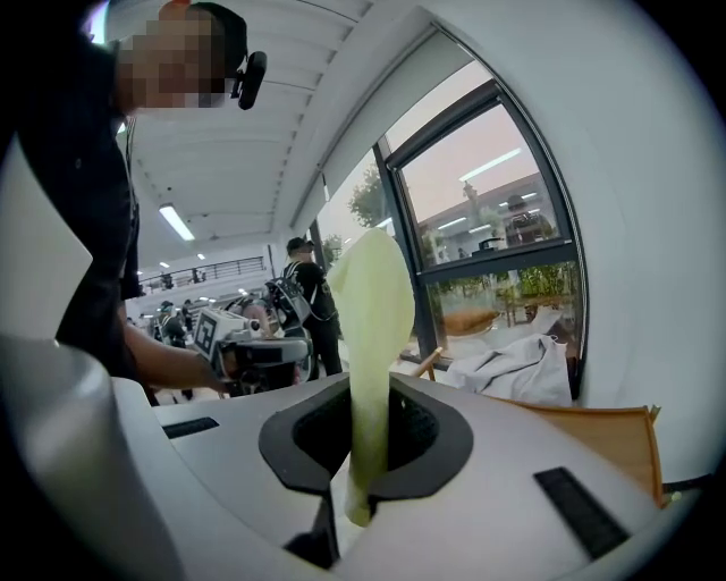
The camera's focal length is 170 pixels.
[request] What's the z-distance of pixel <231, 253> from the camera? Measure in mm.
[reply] Approx. 3204 mm.
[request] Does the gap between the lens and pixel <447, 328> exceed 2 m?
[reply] No.
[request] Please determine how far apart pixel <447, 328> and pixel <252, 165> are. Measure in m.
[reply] Approx. 2.918 m.
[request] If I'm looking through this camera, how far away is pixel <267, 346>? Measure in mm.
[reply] Approx. 193 mm.
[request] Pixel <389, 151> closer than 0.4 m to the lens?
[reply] No.
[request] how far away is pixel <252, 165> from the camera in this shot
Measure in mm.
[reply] Approx. 1690 mm.
